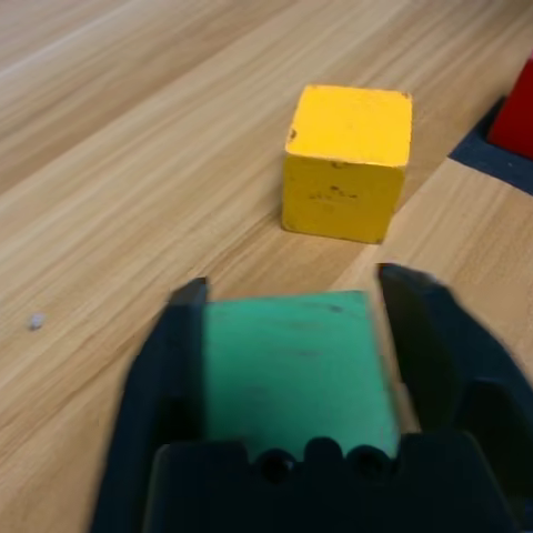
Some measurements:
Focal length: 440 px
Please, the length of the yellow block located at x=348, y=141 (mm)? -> about 55 millimeters
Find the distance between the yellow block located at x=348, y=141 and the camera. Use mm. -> about 147 millimeters
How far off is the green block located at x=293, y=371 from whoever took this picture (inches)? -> about 3.9 inches
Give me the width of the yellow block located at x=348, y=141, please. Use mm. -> about 38 millimeters
